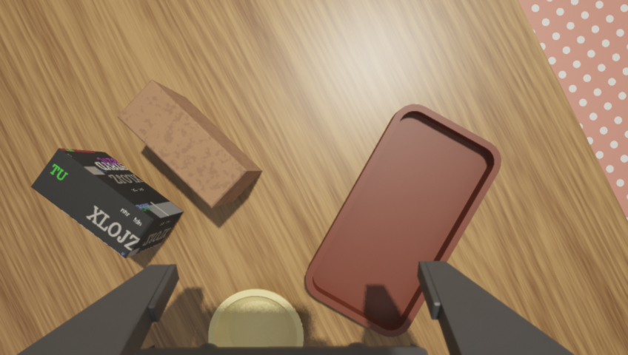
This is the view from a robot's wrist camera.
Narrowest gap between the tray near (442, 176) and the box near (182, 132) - 49 millimetres
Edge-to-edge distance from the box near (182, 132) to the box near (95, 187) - 25 millimetres
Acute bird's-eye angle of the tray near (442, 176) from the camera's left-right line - 61°
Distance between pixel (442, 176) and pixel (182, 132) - 139 millimetres
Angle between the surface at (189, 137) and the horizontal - 0°
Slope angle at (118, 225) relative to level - 0°
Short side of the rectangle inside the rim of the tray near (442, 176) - 56 millimetres
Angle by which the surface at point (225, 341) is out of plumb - 47°
